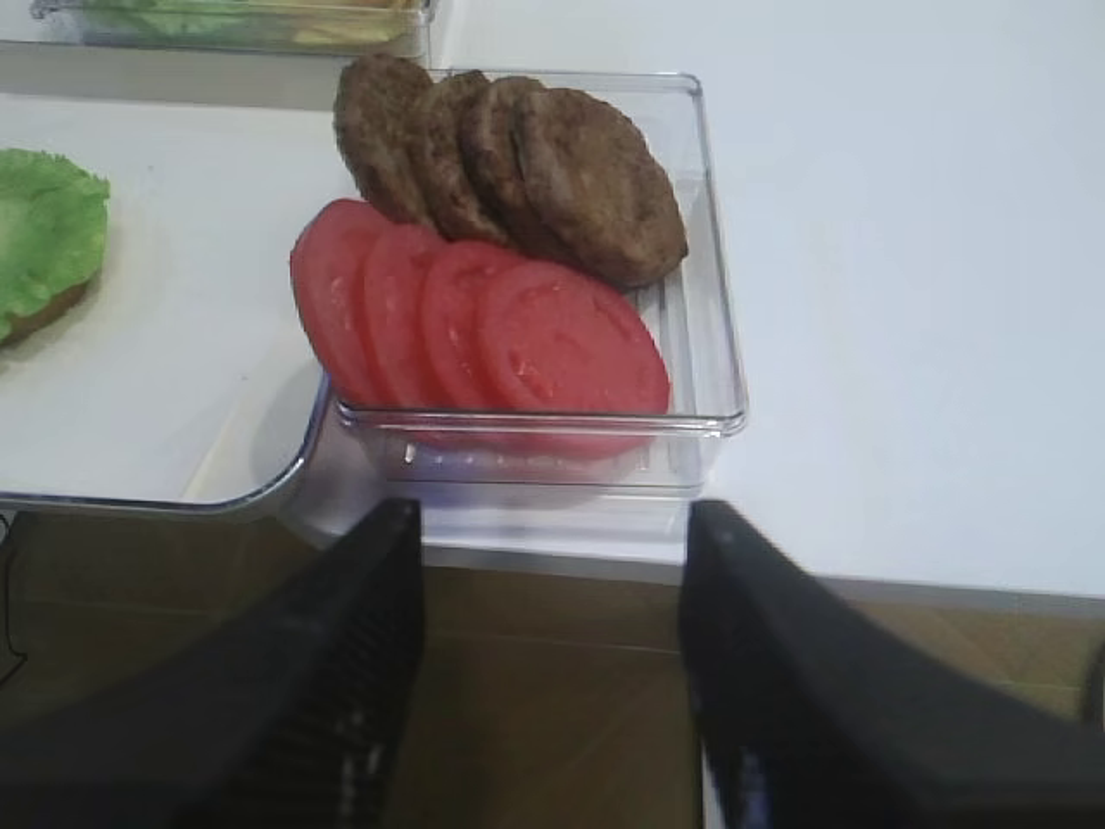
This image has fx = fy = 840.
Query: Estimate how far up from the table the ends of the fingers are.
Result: 0.151 m
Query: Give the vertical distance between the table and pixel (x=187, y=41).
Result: 0.027 m
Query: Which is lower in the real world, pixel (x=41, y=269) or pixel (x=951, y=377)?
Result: pixel (x=951, y=377)
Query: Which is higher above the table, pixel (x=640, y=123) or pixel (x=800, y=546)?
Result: pixel (x=640, y=123)
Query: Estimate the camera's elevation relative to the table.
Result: 0.265 m
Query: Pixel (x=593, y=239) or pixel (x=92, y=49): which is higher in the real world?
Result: pixel (x=593, y=239)
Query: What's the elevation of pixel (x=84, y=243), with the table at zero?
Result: 0.025 m
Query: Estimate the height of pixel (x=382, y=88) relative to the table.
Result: 0.073 m
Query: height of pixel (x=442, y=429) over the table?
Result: 0.042 m
